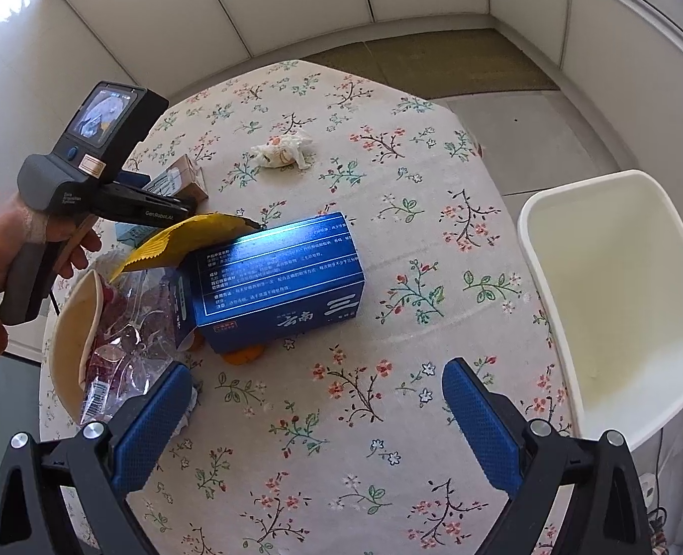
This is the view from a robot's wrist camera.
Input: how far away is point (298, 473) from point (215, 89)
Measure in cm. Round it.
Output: roughly 50cm
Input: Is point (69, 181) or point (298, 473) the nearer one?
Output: That's point (69, 181).
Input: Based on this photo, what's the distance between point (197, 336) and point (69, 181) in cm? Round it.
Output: It comes to 15cm.
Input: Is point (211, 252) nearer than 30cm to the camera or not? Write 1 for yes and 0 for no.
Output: 1
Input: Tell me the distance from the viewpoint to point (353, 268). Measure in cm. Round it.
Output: I'd estimate 19cm.
